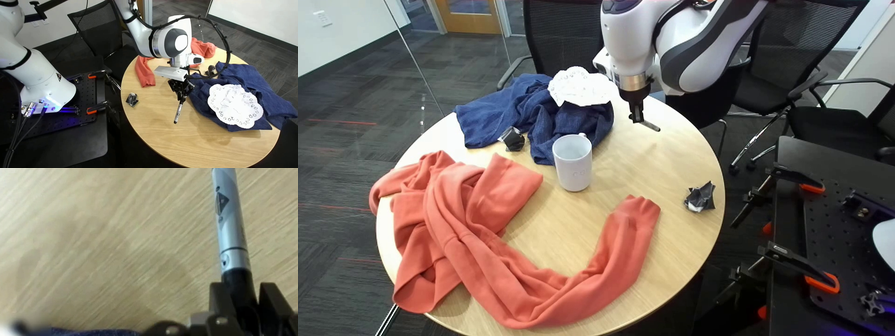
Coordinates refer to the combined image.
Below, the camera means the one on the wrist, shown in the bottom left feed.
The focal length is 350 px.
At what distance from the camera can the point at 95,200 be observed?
310 millimetres

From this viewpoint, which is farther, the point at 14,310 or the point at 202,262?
the point at 14,310

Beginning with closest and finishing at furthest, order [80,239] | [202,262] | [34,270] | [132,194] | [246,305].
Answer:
[246,305], [202,262], [132,194], [80,239], [34,270]

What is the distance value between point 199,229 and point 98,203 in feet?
0.313

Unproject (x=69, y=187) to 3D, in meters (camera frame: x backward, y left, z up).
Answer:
(-0.323, 0.071, 0.057)

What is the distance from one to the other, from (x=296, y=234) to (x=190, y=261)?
0.082 metres

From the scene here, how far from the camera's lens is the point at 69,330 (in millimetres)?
321

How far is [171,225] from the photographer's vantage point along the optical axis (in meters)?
0.277

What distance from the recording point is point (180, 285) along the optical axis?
277 millimetres

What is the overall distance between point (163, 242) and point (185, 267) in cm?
2.8

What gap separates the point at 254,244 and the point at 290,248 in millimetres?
25

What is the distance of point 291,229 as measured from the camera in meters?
0.236

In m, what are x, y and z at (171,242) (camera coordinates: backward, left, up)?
(-0.278, -0.019, 0.007)

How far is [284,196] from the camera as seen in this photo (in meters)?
0.236

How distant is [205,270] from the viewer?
0.266m

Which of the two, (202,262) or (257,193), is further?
(202,262)

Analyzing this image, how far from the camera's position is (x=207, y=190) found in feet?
0.858

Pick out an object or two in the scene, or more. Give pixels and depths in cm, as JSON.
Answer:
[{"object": "marker", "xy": [229, 213], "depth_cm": 19.4}]
